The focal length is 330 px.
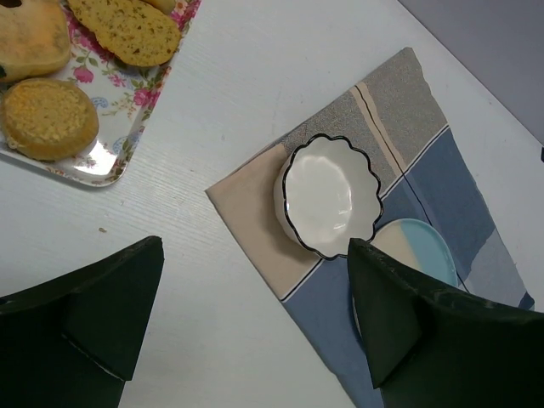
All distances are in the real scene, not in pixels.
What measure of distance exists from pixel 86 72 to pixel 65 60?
0.97 inches

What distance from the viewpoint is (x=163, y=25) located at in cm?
30.7

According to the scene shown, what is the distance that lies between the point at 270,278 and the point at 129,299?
26.4 centimetres

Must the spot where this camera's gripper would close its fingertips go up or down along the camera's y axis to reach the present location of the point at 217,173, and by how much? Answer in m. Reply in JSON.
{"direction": "up", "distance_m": 0.052}

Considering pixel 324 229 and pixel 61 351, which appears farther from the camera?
pixel 324 229

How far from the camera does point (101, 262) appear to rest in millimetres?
109

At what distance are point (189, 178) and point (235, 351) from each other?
0.606ft

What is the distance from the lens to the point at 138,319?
123 millimetres

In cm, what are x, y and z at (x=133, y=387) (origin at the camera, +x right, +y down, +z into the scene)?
(-11.9, 16.2, 29.7)

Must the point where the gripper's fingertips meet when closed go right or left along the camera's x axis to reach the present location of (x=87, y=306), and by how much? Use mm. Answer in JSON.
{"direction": "left", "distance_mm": 43}

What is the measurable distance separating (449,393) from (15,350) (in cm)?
8.8

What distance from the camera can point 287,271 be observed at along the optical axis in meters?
0.38

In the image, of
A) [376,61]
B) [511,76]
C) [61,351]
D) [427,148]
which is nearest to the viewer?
[61,351]

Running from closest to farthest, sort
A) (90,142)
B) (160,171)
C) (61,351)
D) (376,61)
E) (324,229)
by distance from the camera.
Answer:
(61,351) → (90,142) → (160,171) → (324,229) → (376,61)

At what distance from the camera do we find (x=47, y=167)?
0.888ft

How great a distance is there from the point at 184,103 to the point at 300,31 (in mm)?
191

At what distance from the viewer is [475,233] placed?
0.56m

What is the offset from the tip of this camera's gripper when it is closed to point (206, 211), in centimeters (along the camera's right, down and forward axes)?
(-5.5, -1.3, 19.4)

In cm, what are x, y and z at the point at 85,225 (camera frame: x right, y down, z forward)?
(-15.8, 1.6, 29.0)

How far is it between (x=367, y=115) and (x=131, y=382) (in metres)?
0.42

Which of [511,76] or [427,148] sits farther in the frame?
[511,76]

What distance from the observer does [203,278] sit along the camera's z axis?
336 mm

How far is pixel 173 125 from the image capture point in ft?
1.10

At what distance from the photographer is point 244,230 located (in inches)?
14.11

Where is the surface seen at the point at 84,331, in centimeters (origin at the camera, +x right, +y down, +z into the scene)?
(-4.8, 3.3, 8.7)

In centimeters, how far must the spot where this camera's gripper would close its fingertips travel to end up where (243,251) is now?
21.2

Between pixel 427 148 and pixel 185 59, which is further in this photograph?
pixel 427 148
